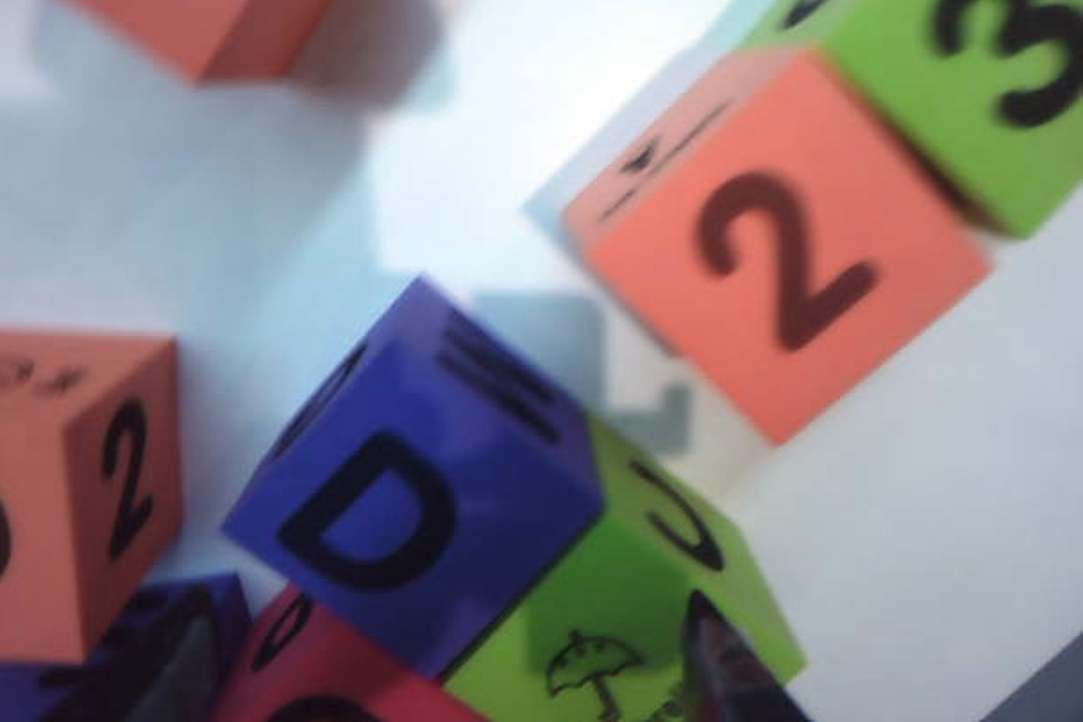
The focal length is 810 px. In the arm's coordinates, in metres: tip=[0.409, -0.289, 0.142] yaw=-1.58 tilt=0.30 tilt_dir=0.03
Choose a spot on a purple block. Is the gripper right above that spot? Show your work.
Purple block: at (429, 481)
Going straight down, the gripper lands at: (479, 450)
Offset right in the picture ≈ -0.009 m
Offset up in the picture ≈ -0.006 m
Picture right, in the arm's axes = (cos(yaw), sin(yaw)) = (cos(-1.58), sin(-1.58)) = (-0.009, -1.000)
Picture up, in the arm's axes = (-sin(yaw), cos(yaw)) = (1.000, -0.009)
Move = offset right · picture right + offset up · picture up = -0.009 · (-0.009, -1.000) + (-0.006) · (1.000, -0.009) = (-0.006, 0.009) m
Goal = tip + move = (0.409, -0.289) + (-0.006, 0.009) = (0.403, -0.280) m
Length of the move = √((-0.006)² + 0.009²) = 0.011 m
Lined up (within 0.02 m)? 0.011 < 0.02, so yes
